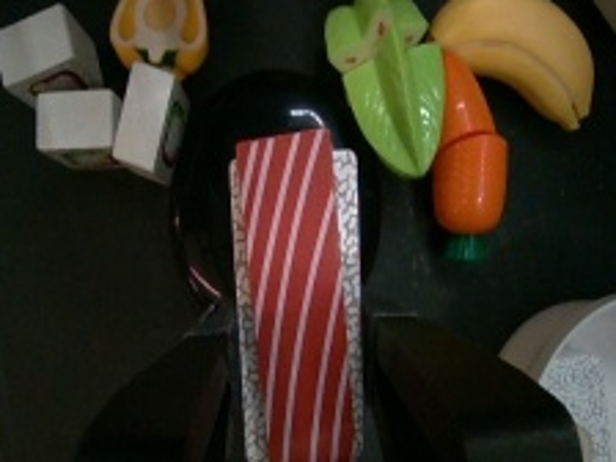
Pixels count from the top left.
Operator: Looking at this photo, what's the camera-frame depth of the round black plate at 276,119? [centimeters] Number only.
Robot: 23.0
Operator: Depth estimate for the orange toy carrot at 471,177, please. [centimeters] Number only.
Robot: 20.9
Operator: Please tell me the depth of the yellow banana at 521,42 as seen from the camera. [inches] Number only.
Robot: 8.6
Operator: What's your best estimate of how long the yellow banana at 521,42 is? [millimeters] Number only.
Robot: 82
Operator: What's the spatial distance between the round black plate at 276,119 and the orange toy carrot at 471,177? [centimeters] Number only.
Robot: 10.0
